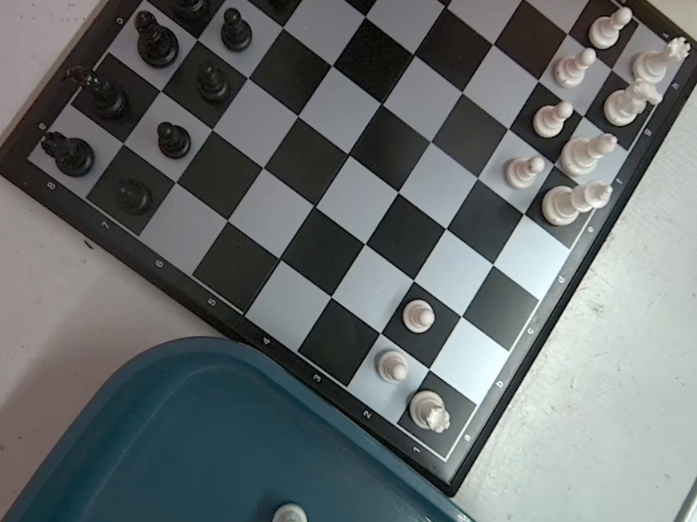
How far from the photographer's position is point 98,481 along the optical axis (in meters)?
0.272

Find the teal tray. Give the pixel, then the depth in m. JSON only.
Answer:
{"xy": [182, 464], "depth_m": 0.280}

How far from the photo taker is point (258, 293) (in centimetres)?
27.8

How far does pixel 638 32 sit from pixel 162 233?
285 mm

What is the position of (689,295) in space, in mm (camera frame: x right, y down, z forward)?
(206, 20, 320)

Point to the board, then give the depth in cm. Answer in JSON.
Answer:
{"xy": [333, 132], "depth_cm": 28.6}

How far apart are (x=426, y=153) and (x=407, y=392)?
4.72 inches

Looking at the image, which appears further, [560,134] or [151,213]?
[560,134]

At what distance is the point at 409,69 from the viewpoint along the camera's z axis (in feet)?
0.959

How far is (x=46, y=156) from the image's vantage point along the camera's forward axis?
27.2 centimetres

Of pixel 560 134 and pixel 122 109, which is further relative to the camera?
pixel 560 134

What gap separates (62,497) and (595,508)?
284 millimetres

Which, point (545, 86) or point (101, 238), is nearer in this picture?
point (101, 238)

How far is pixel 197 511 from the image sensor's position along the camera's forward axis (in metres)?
0.279

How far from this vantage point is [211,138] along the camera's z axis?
0.280m

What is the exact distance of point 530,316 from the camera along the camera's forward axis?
0.290 metres

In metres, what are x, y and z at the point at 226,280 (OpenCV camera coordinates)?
(-0.062, 0.009, 0.276)

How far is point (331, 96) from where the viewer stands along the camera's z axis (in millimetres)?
287

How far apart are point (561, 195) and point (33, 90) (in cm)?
28.5
